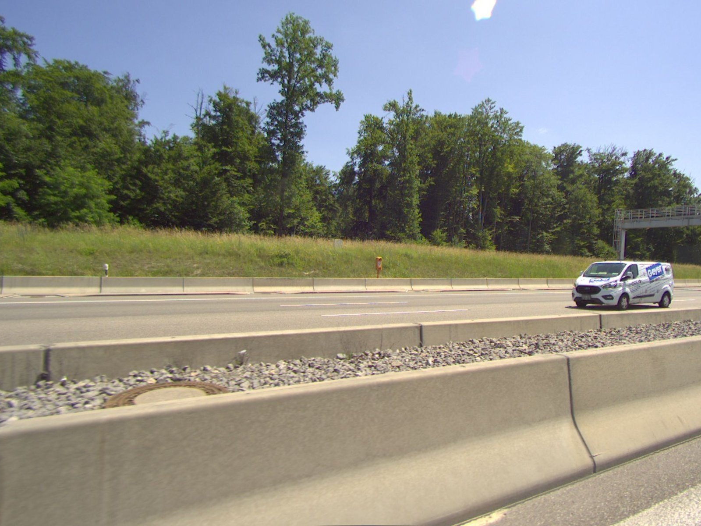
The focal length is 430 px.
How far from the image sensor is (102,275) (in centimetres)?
2051

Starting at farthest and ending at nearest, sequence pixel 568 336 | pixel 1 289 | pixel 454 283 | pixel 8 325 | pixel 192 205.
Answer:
pixel 192 205 > pixel 454 283 > pixel 1 289 > pixel 8 325 > pixel 568 336

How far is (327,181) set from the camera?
2846 inches

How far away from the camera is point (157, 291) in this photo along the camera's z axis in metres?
20.8

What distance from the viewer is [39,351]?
281 inches

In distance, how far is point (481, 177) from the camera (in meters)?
68.5

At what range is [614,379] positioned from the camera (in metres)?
3.57

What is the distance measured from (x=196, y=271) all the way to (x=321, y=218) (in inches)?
2005

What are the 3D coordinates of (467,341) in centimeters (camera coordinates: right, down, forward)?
(142, 91, 515)

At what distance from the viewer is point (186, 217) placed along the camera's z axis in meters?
43.8

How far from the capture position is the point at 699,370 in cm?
430

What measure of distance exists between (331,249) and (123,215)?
18.6 meters

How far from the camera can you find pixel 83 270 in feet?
76.9

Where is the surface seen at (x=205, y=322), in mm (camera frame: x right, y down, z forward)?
(-3495, 1387, 10602)

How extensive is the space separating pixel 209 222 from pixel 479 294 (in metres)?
33.5

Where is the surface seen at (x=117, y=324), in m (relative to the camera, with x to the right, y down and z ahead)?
(-5.30, 1.35, 10.10)

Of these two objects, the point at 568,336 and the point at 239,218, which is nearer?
the point at 568,336

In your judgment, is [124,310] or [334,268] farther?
[334,268]

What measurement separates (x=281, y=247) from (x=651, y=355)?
27.8 metres

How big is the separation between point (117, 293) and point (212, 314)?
9840 mm

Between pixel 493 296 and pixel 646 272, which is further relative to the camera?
pixel 493 296

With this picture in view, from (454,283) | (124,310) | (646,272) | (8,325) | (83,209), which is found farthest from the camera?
(83,209)

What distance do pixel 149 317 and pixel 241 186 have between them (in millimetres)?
50336
